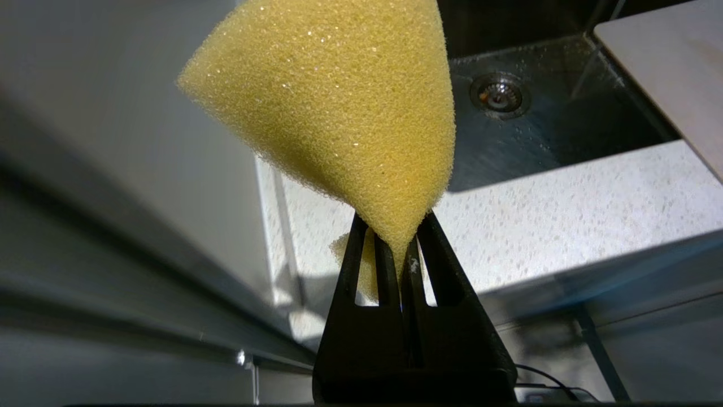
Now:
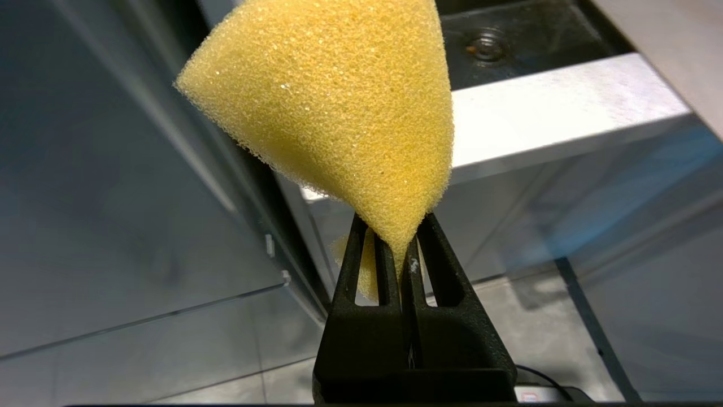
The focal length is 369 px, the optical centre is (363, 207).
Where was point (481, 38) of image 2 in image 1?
[494, 84]
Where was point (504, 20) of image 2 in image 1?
[520, 64]
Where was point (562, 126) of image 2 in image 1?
[596, 240]
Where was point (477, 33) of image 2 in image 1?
[489, 79]
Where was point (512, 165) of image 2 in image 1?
[535, 283]
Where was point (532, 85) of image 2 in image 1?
[559, 184]
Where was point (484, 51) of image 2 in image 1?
[497, 98]
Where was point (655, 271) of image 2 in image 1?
[686, 338]
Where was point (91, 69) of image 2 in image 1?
out of view
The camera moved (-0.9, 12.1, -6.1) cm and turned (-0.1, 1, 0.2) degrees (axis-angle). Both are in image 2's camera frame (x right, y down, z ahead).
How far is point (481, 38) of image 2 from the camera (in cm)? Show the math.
Match in image 1: (494, 84)
Lens distortion: small
With the camera's turn undone = (494, 84) rotated by (0.1, -1, -0.2) degrees = (486, 84)
Parallax in y = 84 - 38 = 46 px
Pixels from centre = 84 - 207 = -123 px
Depth = (focal length * move down - pixels from centre * move ahead) / parallax = (369 * 12.1 - (-123) * (-6.1)) / 46 = (4464.9 - 750.3) / 46 = 3714.6 / 46 = 80.8 cm
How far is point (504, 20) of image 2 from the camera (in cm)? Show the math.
Match in image 1: (520, 64)
Lens distortion: small
With the camera's turn undone = (520, 64) rotated by (0.1, -1, -0.2) degrees = (512, 64)
Parallax in y = 64 - 20 = 44 px
Pixels from centre = 64 - 207 = -143 px
Depth = (focal length * move down - pixels from centre * move ahead) / parallax = (369 * 12.1 - (-143) * (-6.1)) / 44 = (4464.9 - 872.3) / 44 = 3592.6 / 44 = 81.6 cm
